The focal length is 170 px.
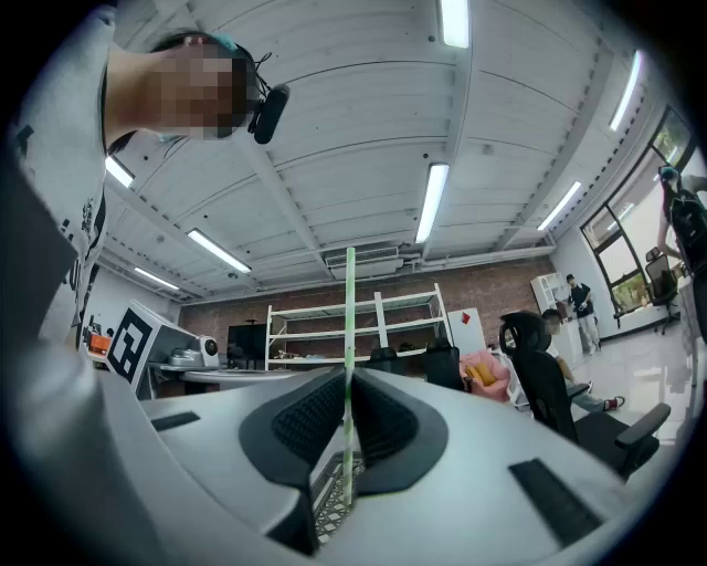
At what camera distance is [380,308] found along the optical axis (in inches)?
87.01

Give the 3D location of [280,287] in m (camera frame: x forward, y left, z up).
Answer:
(3.150, 1.524, -0.141)

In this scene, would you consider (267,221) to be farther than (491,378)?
Yes

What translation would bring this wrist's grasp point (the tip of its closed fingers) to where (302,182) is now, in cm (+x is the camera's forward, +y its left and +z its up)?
(138.6, 53.8, 104.3)

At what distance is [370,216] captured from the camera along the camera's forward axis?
2019mm

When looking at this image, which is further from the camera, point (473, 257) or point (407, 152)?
point (473, 257)

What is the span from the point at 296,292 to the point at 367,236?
1760 mm

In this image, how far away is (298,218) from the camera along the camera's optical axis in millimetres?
1802

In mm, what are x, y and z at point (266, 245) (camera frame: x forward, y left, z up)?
(2288, 1339, 524)

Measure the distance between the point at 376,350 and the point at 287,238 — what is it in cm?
187.8

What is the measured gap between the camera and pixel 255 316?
2.998 m

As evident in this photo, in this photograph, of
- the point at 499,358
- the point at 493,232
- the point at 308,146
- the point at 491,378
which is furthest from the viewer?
the point at 493,232

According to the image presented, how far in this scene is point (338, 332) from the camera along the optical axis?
2.247 metres

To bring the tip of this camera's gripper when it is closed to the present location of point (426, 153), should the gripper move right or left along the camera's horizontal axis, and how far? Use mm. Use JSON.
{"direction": "right", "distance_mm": 677}

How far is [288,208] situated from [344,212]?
658 millimetres

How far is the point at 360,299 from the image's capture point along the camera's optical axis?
9.427 feet

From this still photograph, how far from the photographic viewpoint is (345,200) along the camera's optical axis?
69.50 inches

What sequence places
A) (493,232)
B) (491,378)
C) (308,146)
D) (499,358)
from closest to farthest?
(308,146) → (491,378) → (499,358) → (493,232)

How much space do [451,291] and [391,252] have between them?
1.283 metres

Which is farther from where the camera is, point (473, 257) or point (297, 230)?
point (473, 257)

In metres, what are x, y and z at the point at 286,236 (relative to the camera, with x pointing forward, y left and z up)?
(2.160, 0.962, 0.622)

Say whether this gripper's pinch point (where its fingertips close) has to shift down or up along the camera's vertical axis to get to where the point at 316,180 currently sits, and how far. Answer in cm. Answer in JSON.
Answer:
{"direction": "up", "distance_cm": 105.8}

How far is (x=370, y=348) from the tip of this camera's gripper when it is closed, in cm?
255.0

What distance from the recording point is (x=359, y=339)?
2527mm

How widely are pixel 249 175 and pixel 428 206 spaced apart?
5.868 ft

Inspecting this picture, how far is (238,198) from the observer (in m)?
1.482

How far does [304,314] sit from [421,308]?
75.53 inches
